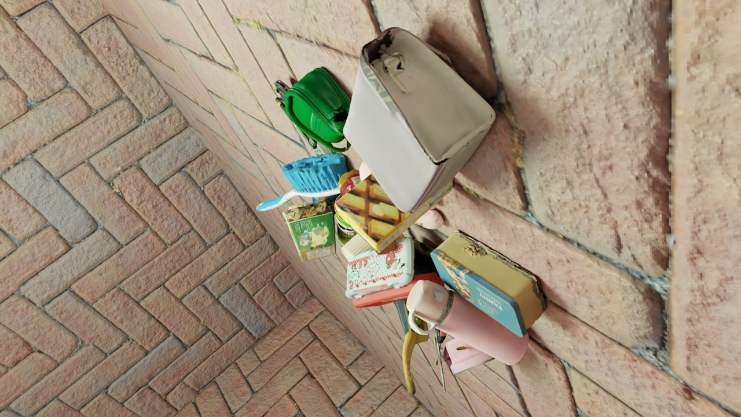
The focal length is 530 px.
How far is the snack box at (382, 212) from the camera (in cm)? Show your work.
Edge pixels: (375, 250), (452, 182)
Actual size across the line of sight ≈ 13.9 cm
Size in pixels = √((452 − 375)² + (250 − 182)²) = 103 px
Depth = focal length × actual size / size in pixels = 530 × 13.9 / 103 = 71.5 cm
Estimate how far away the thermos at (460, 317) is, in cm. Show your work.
Edge pixels: (410, 290), (524, 355)
Actual size across the line of sight ≈ 20.8 cm
Size in pixels = √((524 − 410)² + (355 − 290)²) = 131 px
Depth = focal length × actual size / size in pixels = 530 × 20.8 / 131 = 84.2 cm
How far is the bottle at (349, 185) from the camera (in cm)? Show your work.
Edge pixels: (345, 172), (380, 253)
Actual size across the line of sight ≈ 15.6 cm
Size in pixels = √((380 − 345)² + (253 − 172)²) = 88 px
Depth = focal length × actual size / size in pixels = 530 × 15.6 / 88 = 94.0 cm
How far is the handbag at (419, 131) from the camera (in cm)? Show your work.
Edge pixels: (361, 50), (464, 165)
Actual size across the line of sight ≈ 17.1 cm
Size in pixels = √((464 − 361)² + (165 − 50)²) = 154 px
Depth = focal length × actual size / size in pixels = 530 × 17.1 / 154 = 58.9 cm
